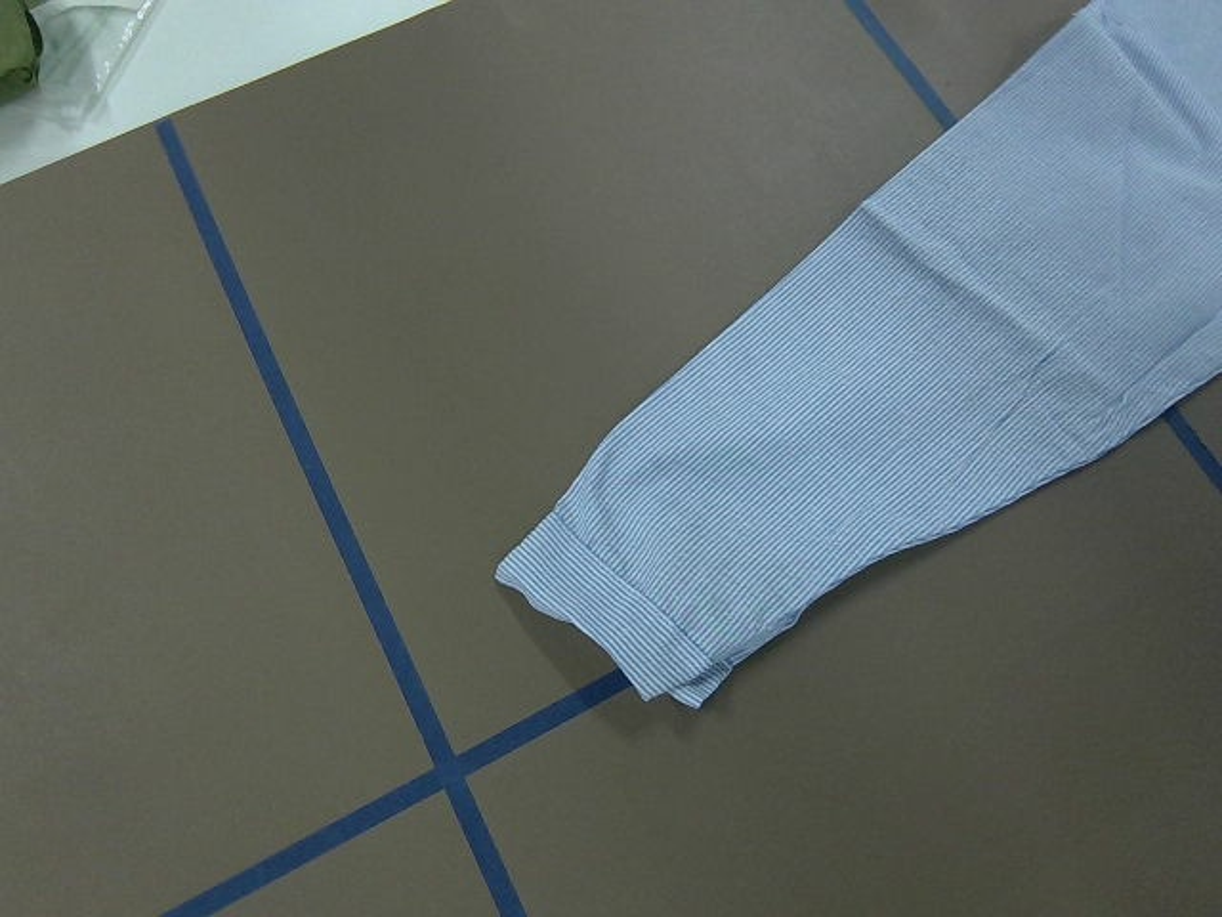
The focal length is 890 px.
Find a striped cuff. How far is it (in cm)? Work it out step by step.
Pixel: (548, 568)
Endpoints: (523, 543), (702, 701)
Span in pixels = sqrt((702 - 523)**2 + (701 - 543)**2) = 239 px
Actual span ~ 11.1 cm
Distance from the camera = focal length * actual span / span in pixels = 890 * 11.1 / 239 = 41.3 cm
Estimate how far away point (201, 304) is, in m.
0.471
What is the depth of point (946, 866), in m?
0.388
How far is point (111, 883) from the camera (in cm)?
38.4
